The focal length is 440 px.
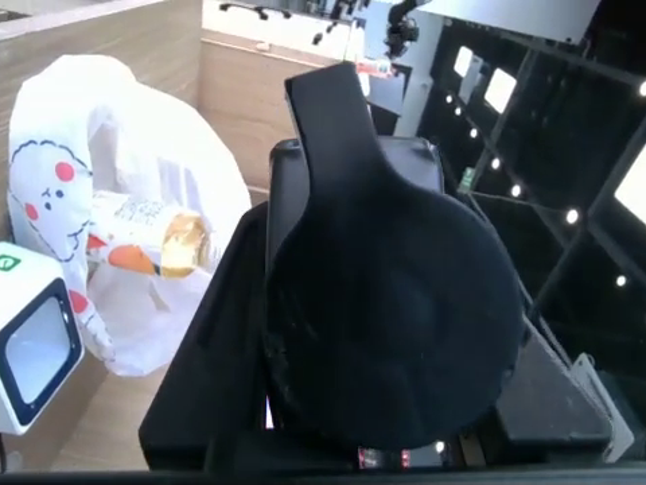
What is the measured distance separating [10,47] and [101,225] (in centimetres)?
15.0

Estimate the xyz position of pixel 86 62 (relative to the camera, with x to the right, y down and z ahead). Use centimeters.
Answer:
(-20.0, -15.2, 35.9)

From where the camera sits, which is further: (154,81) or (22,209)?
(154,81)

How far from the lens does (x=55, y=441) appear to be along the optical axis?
0.514m

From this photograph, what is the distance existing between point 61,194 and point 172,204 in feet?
0.408

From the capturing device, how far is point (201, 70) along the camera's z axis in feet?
2.585

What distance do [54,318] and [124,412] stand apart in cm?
30.6

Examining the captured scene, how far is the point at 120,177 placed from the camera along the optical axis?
41.9cm

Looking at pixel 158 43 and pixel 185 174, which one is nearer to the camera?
pixel 185 174

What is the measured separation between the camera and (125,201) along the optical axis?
396mm

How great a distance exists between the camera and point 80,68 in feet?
1.123

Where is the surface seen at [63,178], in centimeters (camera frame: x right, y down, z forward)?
(-19.1, -4.7, 31.3)

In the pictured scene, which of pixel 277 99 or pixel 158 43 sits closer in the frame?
pixel 158 43

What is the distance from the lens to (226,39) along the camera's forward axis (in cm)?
78.1

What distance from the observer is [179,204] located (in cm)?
43.6

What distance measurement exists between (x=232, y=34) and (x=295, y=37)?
0.138m

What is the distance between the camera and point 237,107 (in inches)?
32.15

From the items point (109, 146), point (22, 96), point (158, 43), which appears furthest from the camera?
point (158, 43)

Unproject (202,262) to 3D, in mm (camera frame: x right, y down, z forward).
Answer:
(-112, 18, 404)

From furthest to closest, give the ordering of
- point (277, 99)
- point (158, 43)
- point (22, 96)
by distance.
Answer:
point (277, 99) → point (158, 43) → point (22, 96)

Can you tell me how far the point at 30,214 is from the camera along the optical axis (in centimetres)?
32.8

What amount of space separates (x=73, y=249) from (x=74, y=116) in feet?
0.350

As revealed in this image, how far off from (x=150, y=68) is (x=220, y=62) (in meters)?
0.236
